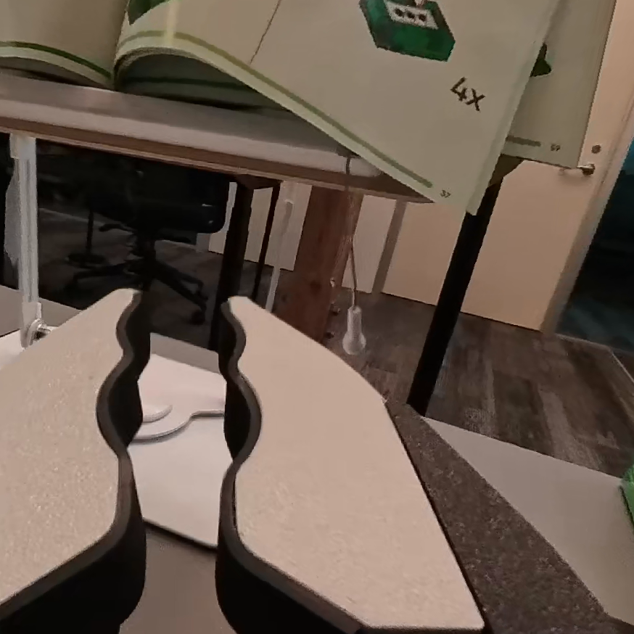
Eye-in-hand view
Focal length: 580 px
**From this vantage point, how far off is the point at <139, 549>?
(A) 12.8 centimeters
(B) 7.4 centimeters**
B

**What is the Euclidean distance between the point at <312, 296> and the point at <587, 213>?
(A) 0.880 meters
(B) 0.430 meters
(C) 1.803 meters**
C

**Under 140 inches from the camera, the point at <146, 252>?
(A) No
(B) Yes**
B

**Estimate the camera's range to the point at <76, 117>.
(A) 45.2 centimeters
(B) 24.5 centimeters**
B

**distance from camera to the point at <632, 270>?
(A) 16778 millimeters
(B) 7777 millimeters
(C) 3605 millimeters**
C

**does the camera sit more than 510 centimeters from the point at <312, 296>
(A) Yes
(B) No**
B

